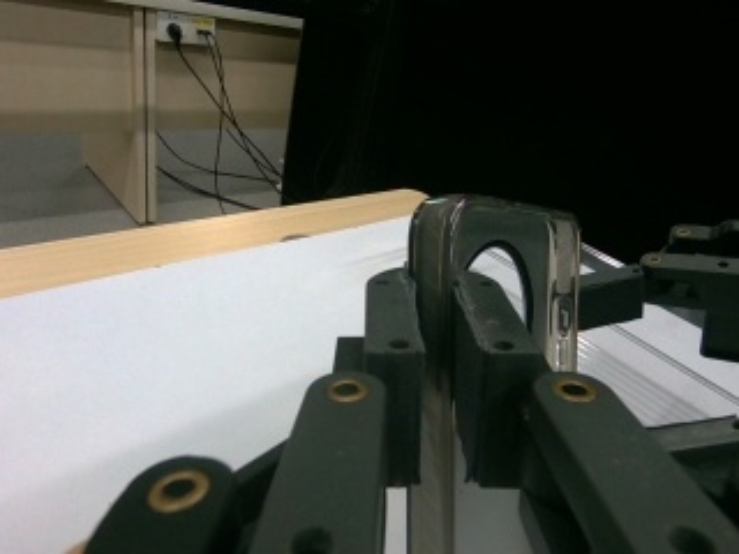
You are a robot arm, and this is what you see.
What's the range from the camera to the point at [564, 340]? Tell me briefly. From where the picture was taken, the point at [564, 340] is about 14.8 cm away.
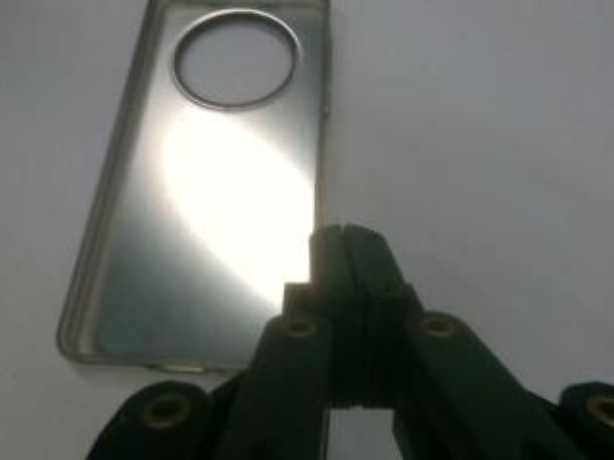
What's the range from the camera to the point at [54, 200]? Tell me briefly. From where the picture was taken, the point at [54, 200] is about 15.5 cm away.
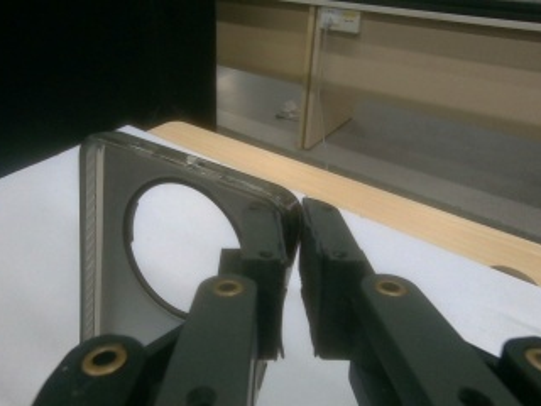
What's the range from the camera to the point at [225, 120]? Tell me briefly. From where the picture was taken, the point at [225, 120] is about 219.5 cm away.
